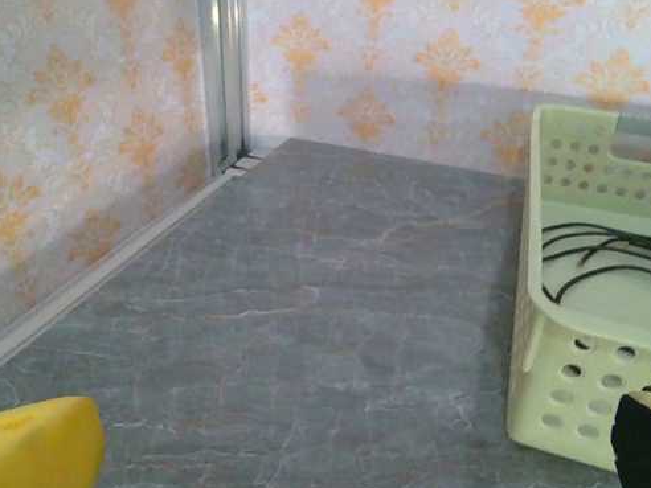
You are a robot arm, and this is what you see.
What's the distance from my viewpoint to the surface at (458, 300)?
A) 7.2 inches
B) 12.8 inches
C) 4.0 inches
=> B
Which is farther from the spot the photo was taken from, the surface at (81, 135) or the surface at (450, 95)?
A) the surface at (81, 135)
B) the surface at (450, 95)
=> B
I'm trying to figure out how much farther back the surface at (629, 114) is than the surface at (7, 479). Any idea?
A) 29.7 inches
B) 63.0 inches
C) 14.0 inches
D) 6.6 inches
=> C
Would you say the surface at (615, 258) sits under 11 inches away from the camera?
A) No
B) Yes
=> A
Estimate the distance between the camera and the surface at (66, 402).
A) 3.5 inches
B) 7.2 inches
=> A
